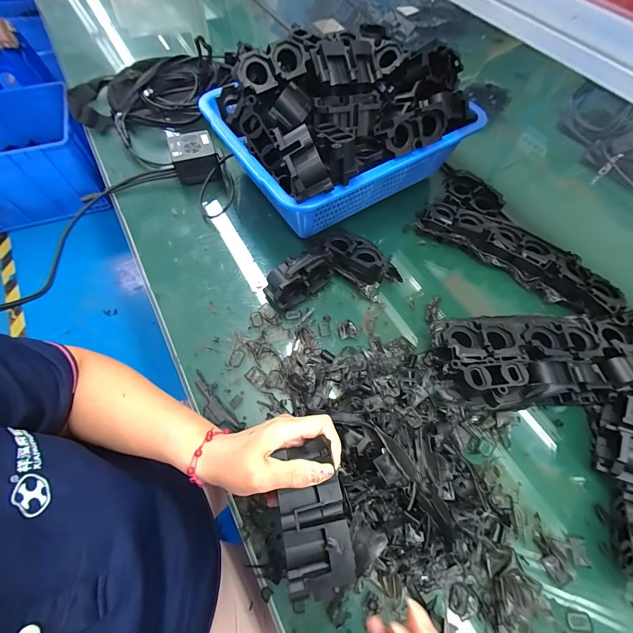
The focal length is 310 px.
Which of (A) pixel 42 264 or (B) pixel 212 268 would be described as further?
(A) pixel 42 264

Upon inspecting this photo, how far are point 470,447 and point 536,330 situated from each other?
18.3 cm

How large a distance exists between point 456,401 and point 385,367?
0.095 metres

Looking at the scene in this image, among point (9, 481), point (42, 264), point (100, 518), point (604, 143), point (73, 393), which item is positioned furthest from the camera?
point (42, 264)

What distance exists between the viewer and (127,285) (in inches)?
54.85

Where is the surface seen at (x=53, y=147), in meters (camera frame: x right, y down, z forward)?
(-1.168, -0.751, 1.362)

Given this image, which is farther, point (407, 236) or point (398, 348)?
point (407, 236)

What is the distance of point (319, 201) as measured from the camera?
1.306 feet

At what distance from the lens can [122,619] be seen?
0.228 metres

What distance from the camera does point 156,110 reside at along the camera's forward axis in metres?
0.673

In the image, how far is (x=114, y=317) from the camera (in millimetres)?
1353

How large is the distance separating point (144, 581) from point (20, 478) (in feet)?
0.445

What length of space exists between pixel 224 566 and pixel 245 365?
12.18 inches

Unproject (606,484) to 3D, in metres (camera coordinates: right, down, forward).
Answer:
(0.351, 0.202, 0.370)

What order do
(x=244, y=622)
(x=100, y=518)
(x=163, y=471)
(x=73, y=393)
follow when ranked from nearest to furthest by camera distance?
(x=100, y=518), (x=73, y=393), (x=163, y=471), (x=244, y=622)

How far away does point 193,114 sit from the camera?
65.8 centimetres

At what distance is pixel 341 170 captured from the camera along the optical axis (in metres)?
0.383

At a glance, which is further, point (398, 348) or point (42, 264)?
point (42, 264)

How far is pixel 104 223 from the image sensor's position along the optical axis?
1.511 m

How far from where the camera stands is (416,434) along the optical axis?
0.359 meters

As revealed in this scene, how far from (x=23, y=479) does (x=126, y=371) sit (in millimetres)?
136

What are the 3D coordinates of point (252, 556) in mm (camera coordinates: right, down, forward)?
(-67, 251, 320)

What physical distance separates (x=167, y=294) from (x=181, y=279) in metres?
0.031
